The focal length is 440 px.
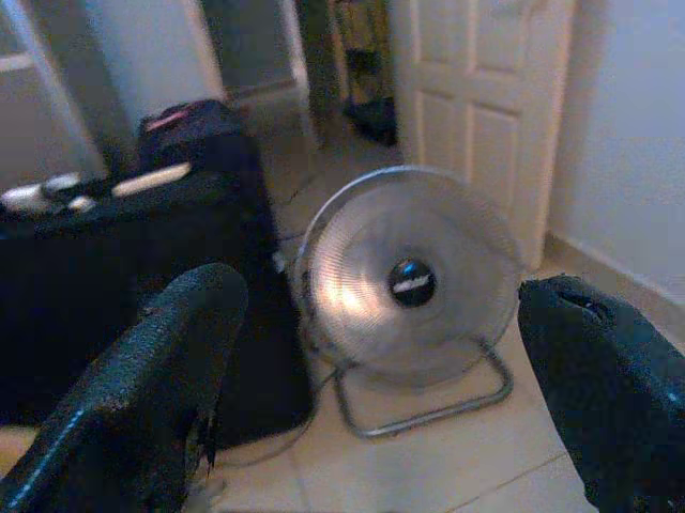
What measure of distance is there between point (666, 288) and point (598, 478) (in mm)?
1128

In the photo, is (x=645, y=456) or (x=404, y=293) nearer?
(x=645, y=456)

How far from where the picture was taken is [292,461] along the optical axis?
2.861 feet

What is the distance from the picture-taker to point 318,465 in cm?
85.6

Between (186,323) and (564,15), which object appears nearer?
(186,323)

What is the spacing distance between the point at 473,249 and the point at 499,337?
0.584ft

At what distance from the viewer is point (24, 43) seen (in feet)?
2.537

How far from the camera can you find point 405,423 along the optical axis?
88.9cm

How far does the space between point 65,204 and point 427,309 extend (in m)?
0.632

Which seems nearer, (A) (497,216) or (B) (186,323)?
(B) (186,323)

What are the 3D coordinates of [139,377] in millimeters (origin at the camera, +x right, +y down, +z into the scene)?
(-29, 17, 61)

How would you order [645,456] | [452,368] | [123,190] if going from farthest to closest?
[452,368], [123,190], [645,456]

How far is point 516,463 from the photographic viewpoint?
80.6cm

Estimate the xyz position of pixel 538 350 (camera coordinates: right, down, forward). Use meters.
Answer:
(0.041, 0.020, 0.092)

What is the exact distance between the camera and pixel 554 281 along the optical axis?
0.095 meters

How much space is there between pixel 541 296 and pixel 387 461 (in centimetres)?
84.5

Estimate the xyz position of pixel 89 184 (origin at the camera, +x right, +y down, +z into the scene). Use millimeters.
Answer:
(-441, -124, 749)

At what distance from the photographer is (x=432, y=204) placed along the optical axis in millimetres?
823

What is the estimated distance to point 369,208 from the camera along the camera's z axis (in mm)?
814

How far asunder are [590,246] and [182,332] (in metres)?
1.260

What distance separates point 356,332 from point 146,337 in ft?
2.567

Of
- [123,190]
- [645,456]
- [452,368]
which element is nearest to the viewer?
[645,456]

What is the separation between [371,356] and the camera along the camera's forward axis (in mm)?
841
